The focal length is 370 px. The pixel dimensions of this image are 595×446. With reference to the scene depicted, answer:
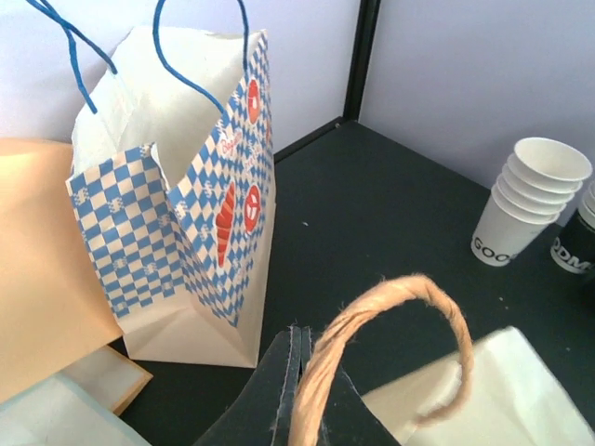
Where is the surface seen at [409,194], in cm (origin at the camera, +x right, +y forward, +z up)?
(19.9, 65.2, 5.5)

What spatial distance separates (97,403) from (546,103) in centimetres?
74.4

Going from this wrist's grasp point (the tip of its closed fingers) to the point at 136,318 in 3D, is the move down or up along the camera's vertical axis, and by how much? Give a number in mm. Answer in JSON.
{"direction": "down", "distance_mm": 62}

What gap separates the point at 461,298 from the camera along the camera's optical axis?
50.9cm

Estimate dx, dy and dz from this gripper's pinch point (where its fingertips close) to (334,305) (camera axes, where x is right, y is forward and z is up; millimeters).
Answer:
(47, 397, -75)

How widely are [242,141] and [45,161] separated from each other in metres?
0.17

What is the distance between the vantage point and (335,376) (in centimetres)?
6.7

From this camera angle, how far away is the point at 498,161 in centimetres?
68.6

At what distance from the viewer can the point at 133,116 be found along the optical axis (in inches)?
15.12

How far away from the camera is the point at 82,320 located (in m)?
0.36

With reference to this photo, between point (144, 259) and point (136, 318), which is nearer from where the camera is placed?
point (144, 259)

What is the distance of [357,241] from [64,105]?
1.383 feet

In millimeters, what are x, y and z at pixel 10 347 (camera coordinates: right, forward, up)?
(-252, 315, -107)

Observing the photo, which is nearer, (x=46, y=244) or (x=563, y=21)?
(x=46, y=244)

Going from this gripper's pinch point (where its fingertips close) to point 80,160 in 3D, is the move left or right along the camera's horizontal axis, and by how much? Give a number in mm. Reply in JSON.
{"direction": "left", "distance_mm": 160}

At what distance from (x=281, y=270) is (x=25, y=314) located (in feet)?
0.99

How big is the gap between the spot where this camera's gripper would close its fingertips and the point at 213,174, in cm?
21.0

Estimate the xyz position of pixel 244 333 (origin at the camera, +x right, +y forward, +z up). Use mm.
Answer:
(-58, 385, -114)

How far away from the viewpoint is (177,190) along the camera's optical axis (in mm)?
235

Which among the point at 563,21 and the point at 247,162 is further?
the point at 563,21

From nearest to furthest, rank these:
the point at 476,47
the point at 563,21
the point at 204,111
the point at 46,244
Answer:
1. the point at 46,244
2. the point at 204,111
3. the point at 563,21
4. the point at 476,47

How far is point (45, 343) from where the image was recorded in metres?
0.34

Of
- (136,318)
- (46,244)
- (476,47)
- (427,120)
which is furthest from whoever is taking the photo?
(427,120)

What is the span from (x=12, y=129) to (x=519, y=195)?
581 mm

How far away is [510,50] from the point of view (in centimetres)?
58.0

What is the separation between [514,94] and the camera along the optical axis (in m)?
0.61

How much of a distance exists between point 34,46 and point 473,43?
2.056 feet
